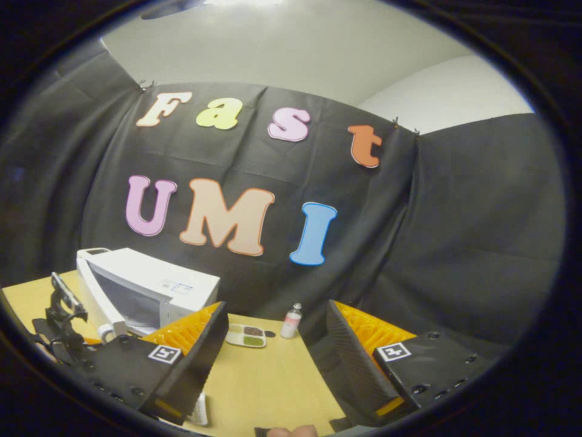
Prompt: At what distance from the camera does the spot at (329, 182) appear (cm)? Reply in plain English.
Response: In this image, the depth of the spot at (329, 182) is roughly 80 centimetres.

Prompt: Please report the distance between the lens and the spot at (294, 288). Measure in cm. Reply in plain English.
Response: The spot at (294, 288) lies at roughly 82 centimetres from the camera.

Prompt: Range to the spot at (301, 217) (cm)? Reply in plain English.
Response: The camera is separated from the spot at (301, 217) by 80 centimetres.

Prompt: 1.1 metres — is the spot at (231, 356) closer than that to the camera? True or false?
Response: True

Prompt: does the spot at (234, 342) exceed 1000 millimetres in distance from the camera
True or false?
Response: False

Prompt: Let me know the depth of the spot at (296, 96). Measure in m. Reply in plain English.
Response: The distance between the lens and the spot at (296, 96) is 0.81 metres.

